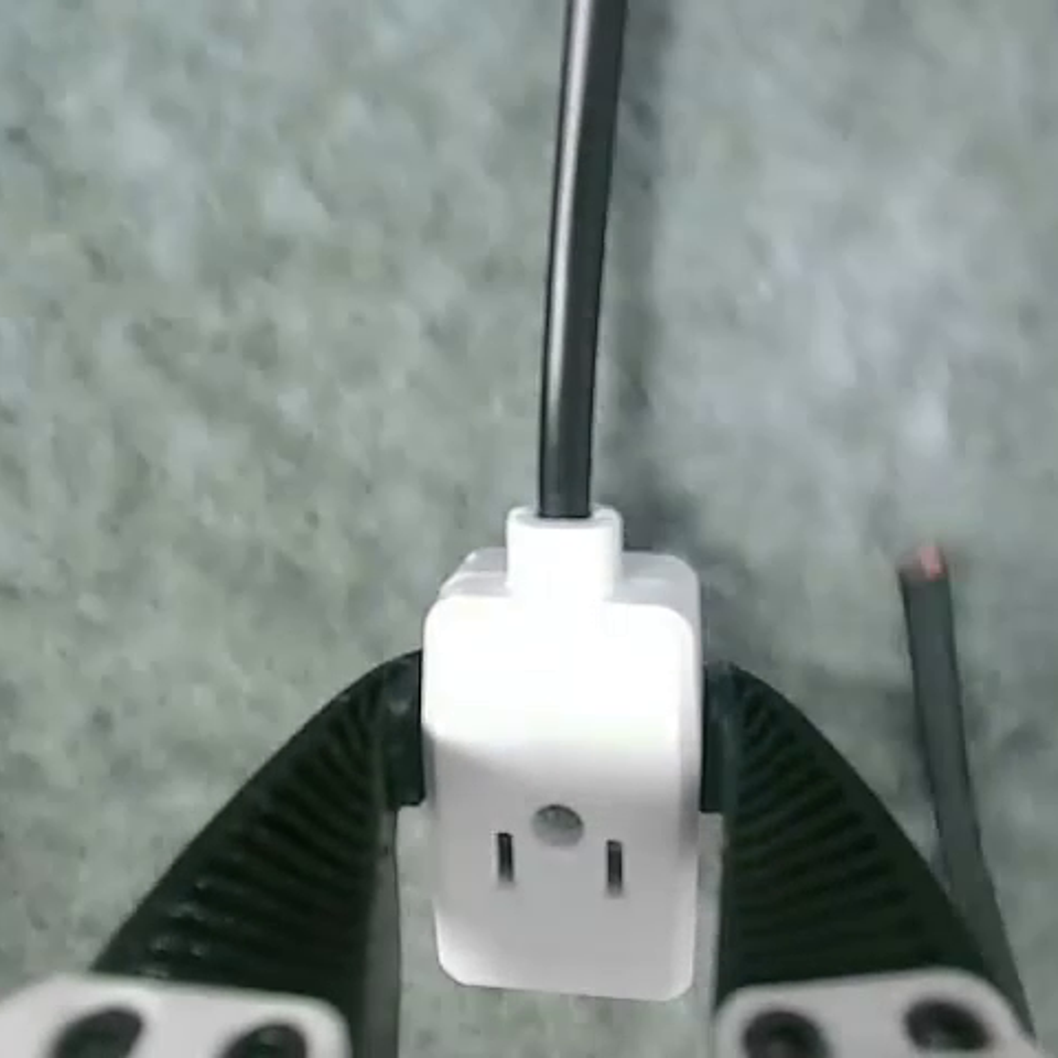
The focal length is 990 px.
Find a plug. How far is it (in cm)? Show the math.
Position in the image: (563, 640)
Opposite edges: (425, 748), (698, 755)
Apparent span = sqrt((698 - 425)^2 + (755 - 748)^2) = 273 px
Real span: about 3.0 cm
Depth = focal length * real span / apparent span = 990 * 3.0 / 273 = 10.9 cm
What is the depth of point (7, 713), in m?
0.140
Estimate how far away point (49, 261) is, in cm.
11.0
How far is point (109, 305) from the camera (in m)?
0.112
